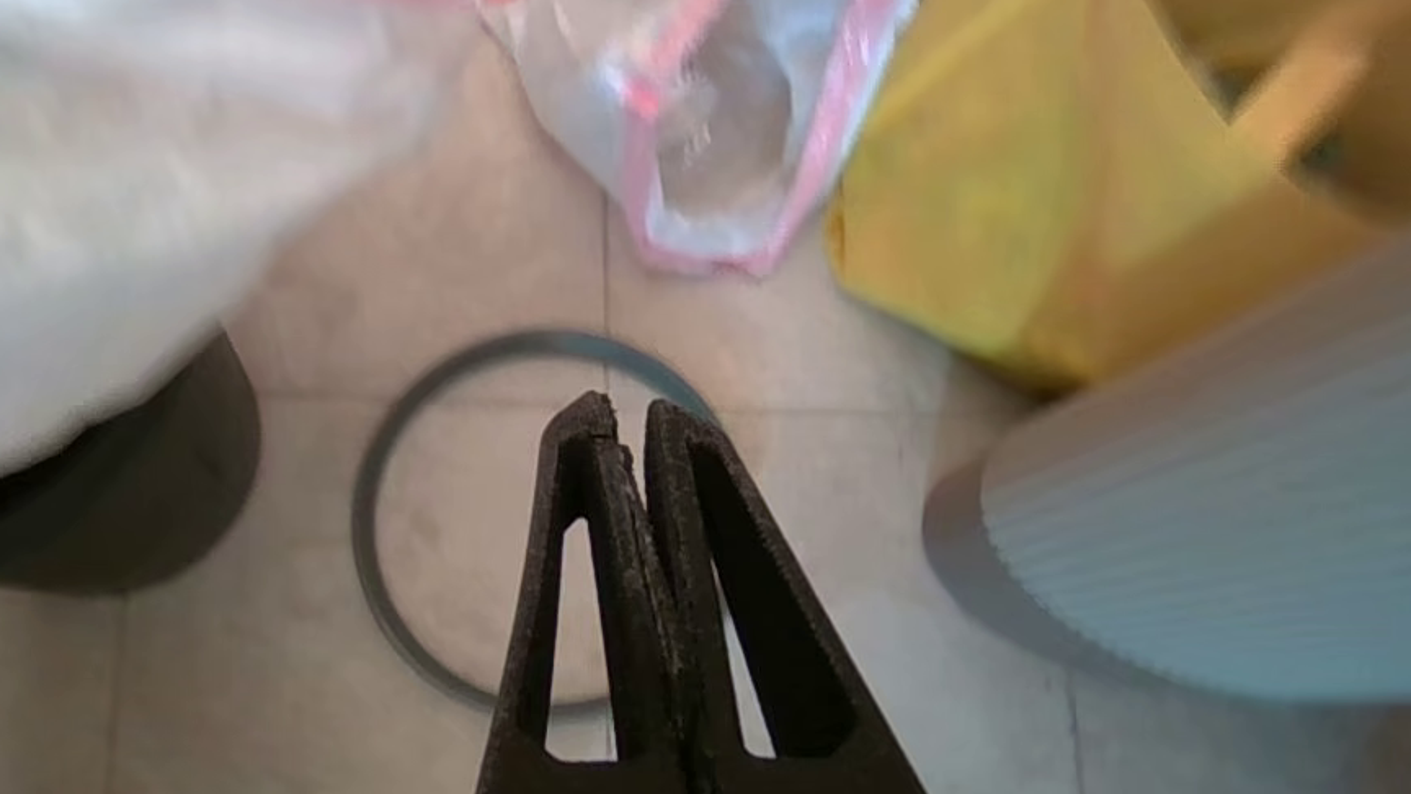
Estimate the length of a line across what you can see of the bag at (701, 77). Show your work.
Actual span ≈ 22.4 cm
Edge pixels: (523, 77), (877, 77)
Apparent span = 877 − 523 = 354 px
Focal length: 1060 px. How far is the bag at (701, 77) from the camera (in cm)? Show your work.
Depth = focal length × actual span / apparent span = 1060 × 22.4 / 354 = 67.1 cm
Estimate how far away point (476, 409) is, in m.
0.693
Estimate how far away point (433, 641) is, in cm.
66.4
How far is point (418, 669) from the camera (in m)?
0.655
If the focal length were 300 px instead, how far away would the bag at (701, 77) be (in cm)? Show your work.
Depth = focal length × actual span / apparent span = 300 × 22.4 / 354 = 19.0 cm
